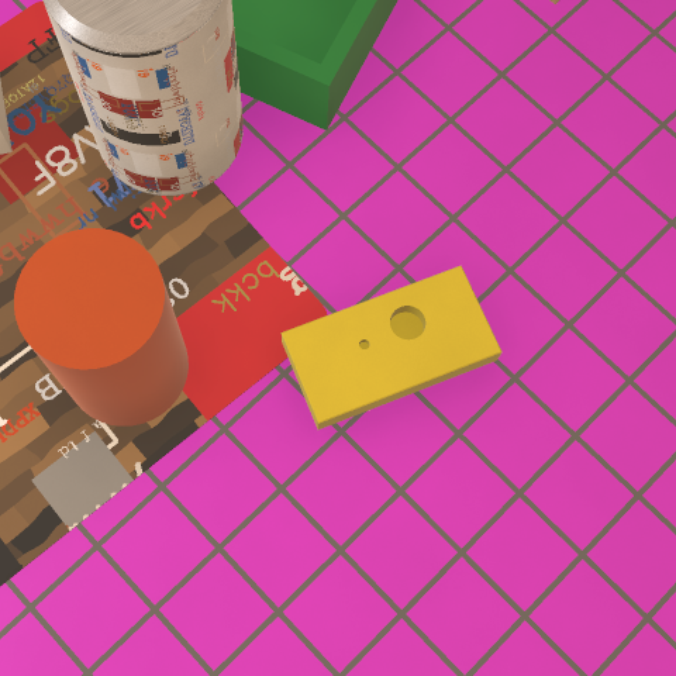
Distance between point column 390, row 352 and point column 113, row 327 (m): 0.13
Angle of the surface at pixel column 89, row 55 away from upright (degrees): 0
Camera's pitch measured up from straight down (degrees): 18
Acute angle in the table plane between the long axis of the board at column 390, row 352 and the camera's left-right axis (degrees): 22
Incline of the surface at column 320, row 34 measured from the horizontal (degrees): 0
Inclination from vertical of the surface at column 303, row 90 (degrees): 0
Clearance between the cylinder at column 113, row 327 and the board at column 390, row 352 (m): 0.04
